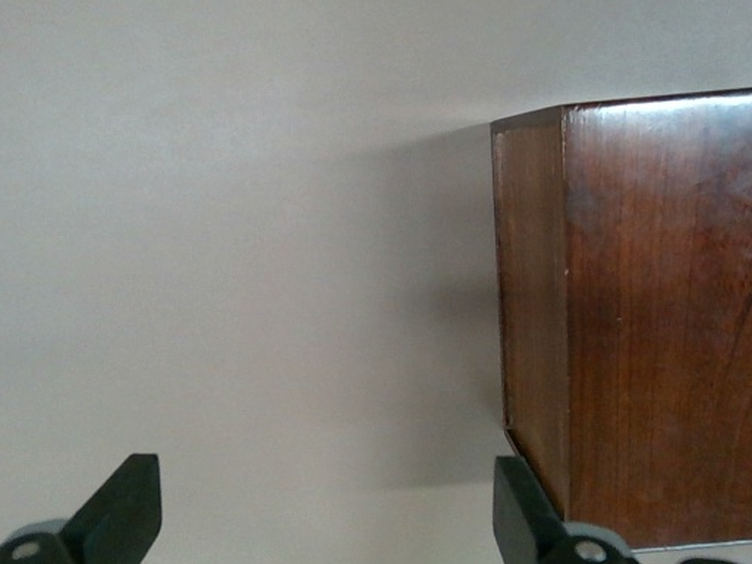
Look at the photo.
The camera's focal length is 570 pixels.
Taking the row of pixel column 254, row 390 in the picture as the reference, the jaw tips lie below it.
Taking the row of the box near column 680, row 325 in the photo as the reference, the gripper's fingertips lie below it.
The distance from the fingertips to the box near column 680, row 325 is 34.1 cm.
